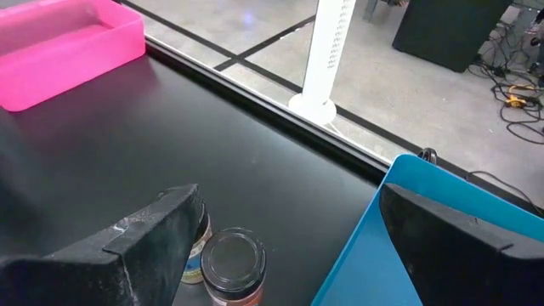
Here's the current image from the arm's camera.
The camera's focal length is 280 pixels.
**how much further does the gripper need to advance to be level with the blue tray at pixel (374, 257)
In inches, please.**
5.5 inches

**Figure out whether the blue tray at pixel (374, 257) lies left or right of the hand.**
Right

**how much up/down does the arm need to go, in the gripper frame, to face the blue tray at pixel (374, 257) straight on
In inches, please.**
Down: 6.0 inches

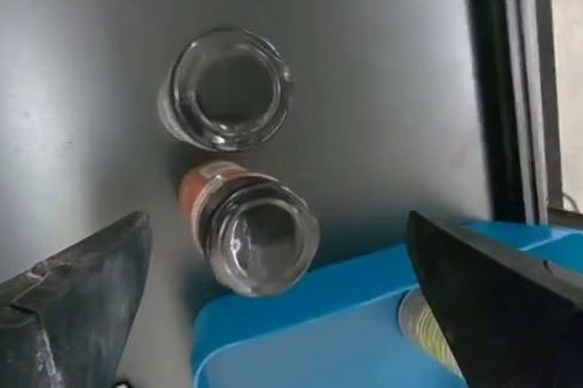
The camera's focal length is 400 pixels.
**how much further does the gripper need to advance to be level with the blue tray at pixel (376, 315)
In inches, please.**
5.2 inches

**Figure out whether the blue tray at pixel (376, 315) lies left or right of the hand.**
Right

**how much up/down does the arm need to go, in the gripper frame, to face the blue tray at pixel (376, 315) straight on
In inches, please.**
Down: 5.7 inches

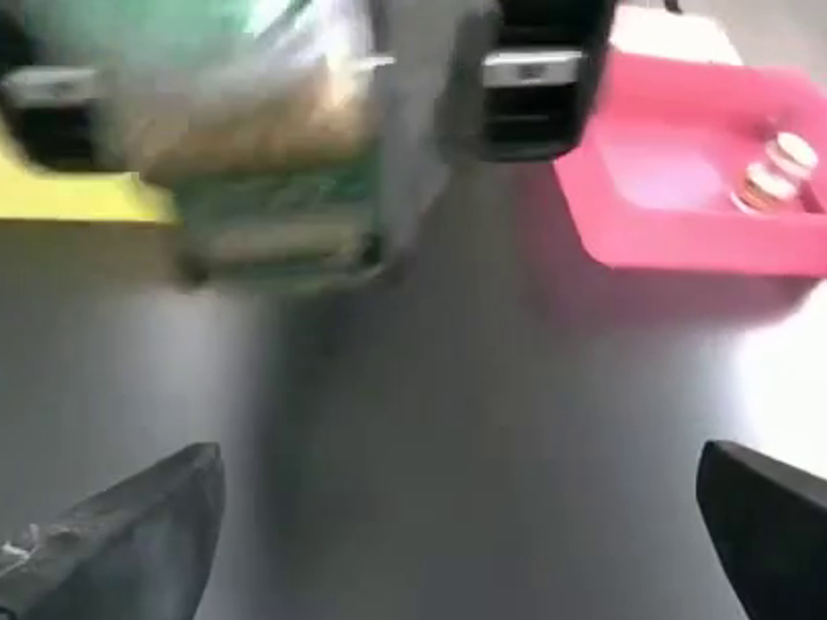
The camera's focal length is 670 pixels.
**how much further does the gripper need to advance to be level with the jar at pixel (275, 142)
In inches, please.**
1.1 inches

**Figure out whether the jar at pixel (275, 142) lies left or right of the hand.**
Left

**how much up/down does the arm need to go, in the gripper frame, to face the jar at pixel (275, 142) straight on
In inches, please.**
Up: 2.0 inches

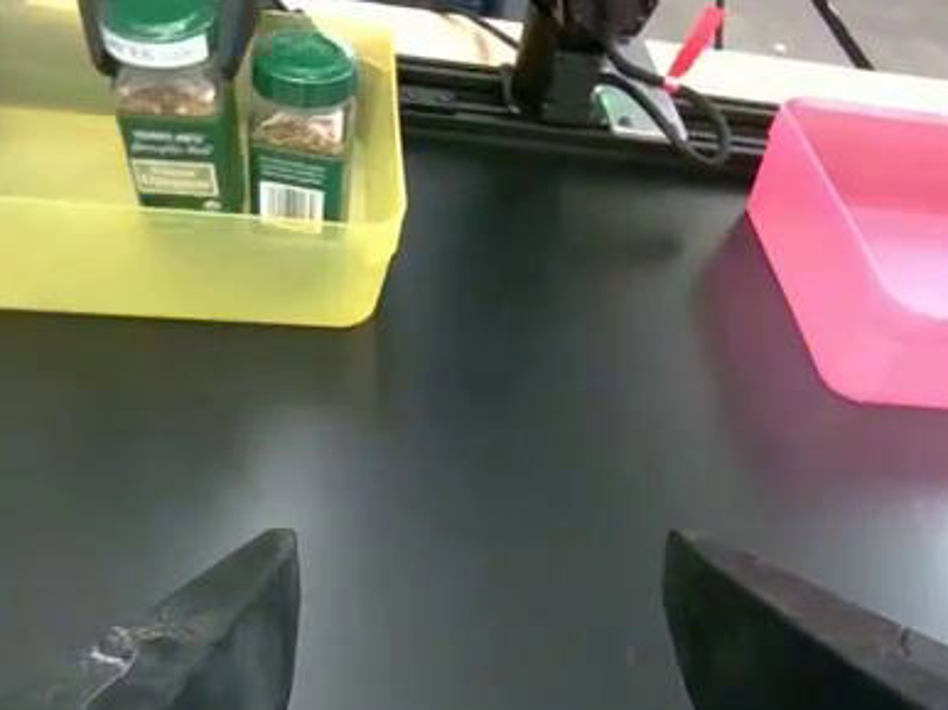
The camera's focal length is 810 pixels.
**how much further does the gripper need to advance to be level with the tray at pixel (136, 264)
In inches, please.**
9.9 inches

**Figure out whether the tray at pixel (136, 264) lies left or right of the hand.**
Left

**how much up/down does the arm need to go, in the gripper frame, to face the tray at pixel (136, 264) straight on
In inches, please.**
Up: 0.2 inches

